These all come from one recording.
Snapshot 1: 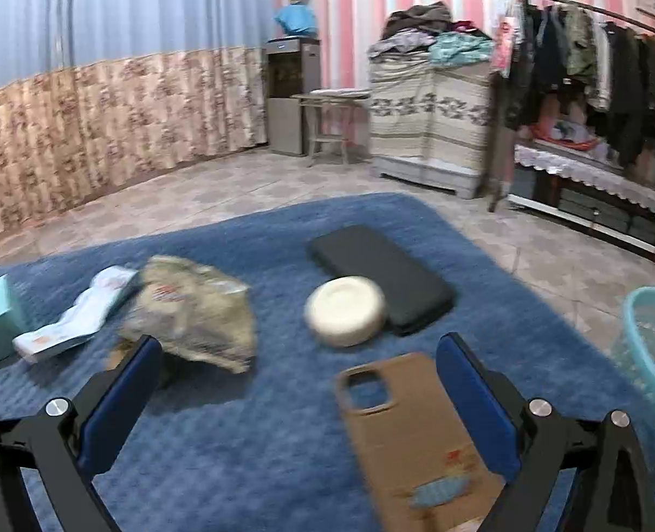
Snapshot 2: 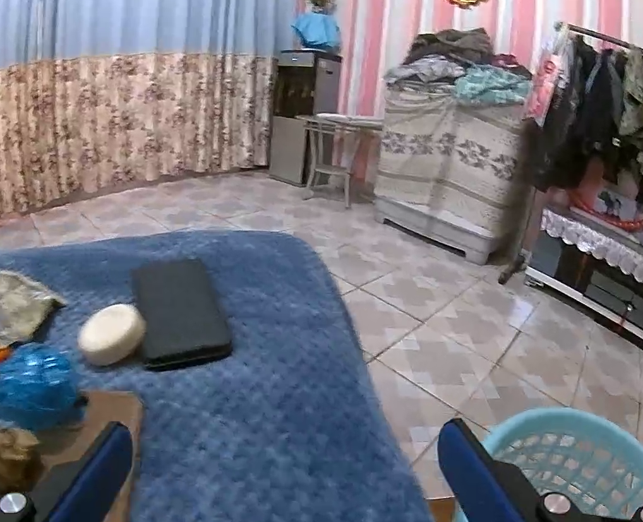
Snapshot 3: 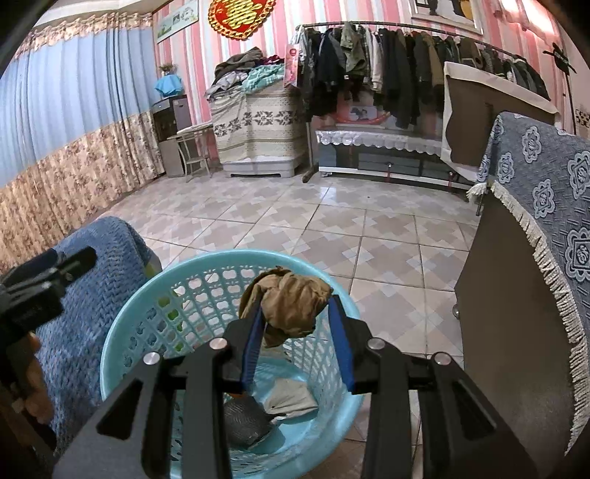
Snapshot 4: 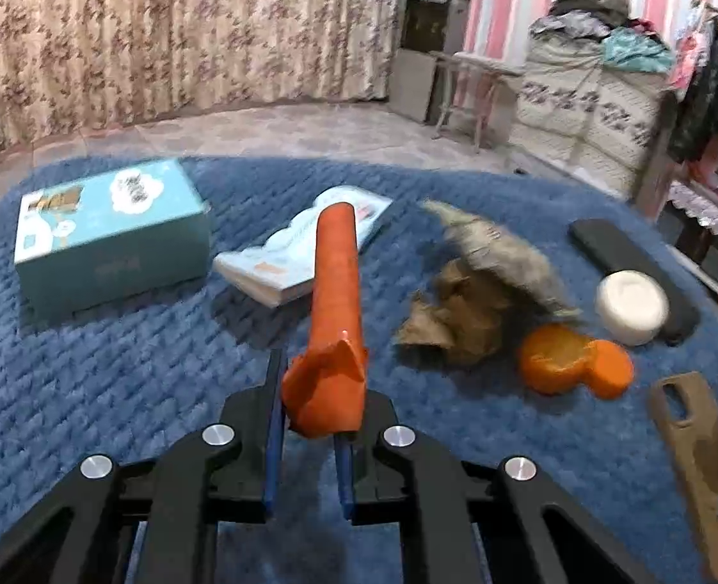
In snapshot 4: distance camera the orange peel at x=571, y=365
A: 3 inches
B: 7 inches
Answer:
B
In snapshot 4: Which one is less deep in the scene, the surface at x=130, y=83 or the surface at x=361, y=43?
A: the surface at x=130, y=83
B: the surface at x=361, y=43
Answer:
A
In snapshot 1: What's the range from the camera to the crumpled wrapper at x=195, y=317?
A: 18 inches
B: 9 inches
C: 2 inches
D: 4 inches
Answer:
B
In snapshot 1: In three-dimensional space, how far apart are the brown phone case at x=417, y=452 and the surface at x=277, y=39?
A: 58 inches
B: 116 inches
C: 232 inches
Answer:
B
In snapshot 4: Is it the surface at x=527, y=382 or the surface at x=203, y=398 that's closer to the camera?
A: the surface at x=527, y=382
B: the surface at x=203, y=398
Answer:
B
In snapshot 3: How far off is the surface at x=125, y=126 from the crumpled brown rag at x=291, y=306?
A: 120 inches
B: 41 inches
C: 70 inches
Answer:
A
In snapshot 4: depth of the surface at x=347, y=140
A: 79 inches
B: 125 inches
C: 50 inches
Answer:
A
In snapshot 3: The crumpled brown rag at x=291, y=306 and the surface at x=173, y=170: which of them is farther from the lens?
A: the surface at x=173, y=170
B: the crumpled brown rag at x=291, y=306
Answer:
A
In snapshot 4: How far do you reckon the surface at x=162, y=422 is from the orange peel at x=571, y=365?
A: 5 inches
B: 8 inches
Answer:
B
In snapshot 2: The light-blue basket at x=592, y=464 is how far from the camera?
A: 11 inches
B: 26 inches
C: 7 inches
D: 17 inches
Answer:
A
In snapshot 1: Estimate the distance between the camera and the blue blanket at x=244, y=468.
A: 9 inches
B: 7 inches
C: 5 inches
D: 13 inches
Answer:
B
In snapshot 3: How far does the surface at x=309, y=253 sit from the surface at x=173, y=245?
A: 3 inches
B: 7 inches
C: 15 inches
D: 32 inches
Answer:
D
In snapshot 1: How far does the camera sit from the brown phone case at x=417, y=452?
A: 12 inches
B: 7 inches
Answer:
B
